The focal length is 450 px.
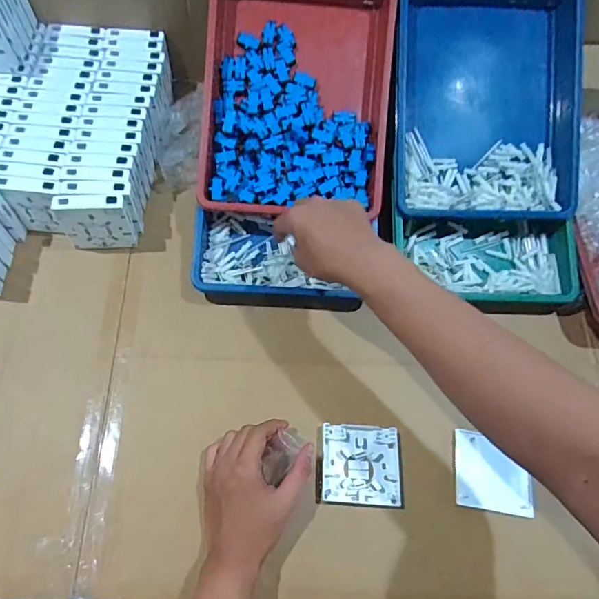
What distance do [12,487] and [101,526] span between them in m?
0.12

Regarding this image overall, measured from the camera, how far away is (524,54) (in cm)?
65.6

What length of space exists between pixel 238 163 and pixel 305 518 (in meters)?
0.45

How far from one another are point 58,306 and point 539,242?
0.66 metres

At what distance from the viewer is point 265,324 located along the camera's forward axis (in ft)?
1.90

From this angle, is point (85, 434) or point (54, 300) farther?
point (54, 300)

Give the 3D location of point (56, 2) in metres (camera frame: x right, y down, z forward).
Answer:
(-0.355, -0.430, 0.662)

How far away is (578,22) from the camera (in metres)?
0.62

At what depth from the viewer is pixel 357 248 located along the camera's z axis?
0.44m

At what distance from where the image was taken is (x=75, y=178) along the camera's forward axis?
0.56 meters

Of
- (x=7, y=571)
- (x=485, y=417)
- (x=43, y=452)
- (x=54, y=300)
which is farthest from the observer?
(x=54, y=300)

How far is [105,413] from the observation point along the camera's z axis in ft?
1.69

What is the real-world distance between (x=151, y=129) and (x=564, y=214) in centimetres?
57.1

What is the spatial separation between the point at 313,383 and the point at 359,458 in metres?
0.10

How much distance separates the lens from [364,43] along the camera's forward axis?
0.65 meters

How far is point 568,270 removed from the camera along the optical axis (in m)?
0.62

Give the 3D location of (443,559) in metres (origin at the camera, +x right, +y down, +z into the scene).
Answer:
(0.155, 0.282, 0.478)

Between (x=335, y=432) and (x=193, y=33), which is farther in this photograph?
(x=193, y=33)

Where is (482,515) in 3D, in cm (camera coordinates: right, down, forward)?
(20.2, 24.0, 49.7)

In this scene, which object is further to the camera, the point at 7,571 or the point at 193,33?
the point at 193,33

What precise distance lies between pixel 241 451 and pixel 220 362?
14.1cm

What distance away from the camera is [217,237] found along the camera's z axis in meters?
0.61

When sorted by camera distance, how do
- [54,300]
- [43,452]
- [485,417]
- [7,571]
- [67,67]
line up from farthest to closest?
1. [67,67]
2. [54,300]
3. [43,452]
4. [7,571]
5. [485,417]
